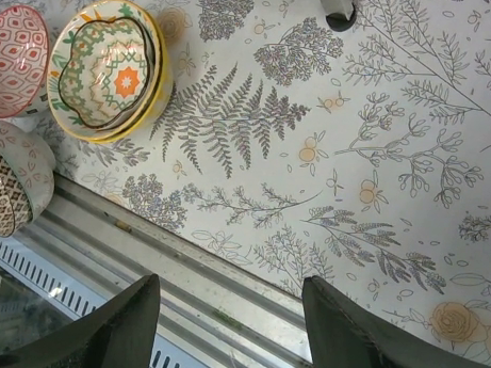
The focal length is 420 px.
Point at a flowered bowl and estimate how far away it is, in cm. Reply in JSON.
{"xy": [107, 10], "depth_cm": 35.9}
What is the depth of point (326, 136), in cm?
33.0
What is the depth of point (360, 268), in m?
0.313
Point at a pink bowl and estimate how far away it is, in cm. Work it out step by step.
Location: (12, 54)
Edge pixels: (11, 6), (11, 116)
Size in pixels = 116 − 6 = 110 px
Real size ≈ 11.5 cm
Distance from the camera = focal length × real size / size in pixels = 420 × 11.5 / 110 = 43.9 cm
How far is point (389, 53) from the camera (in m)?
0.313
